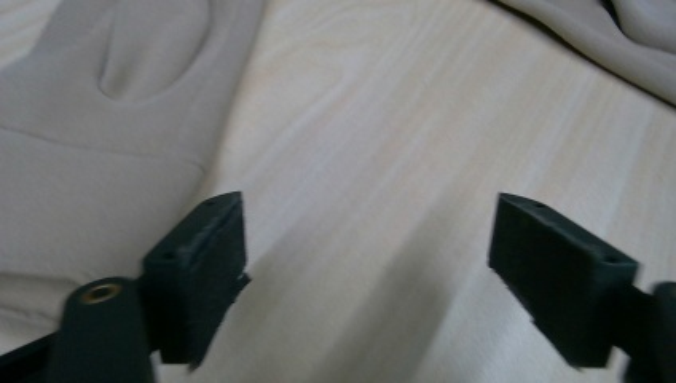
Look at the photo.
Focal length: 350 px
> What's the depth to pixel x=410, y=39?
about 17.3 cm
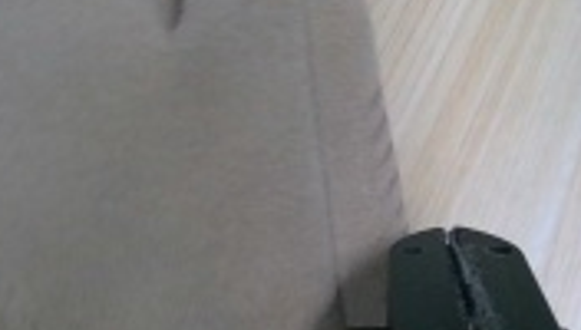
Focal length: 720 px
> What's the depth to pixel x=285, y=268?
about 10.4 cm
